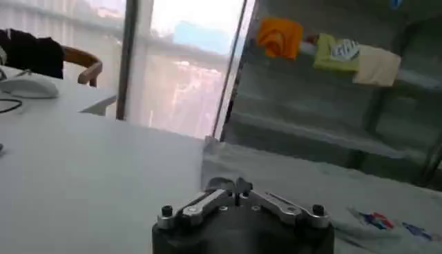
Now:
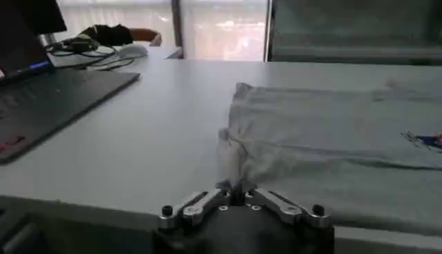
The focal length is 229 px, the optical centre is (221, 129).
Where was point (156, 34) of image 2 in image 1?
[96, 61]
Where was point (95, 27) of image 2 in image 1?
[10, 31]
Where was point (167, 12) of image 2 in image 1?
[120, 41]
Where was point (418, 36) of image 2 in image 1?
[358, 126]
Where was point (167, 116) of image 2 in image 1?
out of view
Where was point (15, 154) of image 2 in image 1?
out of view
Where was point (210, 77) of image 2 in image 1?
[141, 172]
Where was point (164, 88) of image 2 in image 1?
[33, 197]
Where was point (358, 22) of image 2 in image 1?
[312, 101]
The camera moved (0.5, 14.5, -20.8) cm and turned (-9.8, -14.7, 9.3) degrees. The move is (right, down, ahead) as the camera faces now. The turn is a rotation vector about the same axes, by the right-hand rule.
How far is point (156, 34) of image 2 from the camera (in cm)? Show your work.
In image 1: (96, 61)
Lens distortion: small
Without the rotation = (96, 61) rotated by (9.8, 14.7, -9.3) degrees = (148, 42)
Parallax in x = 148 - 156 = -8 px, too small to triangulate
Estimated depth ~ 164.5 cm
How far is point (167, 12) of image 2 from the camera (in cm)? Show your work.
In image 1: (120, 41)
Lens distortion: small
Without the rotation = (120, 41) rotated by (9.8, 14.7, -9.3) degrees = (164, 16)
Parallax in y = 16 - 12 = 4 px, too small to triangulate
Estimated depth ~ 177.1 cm
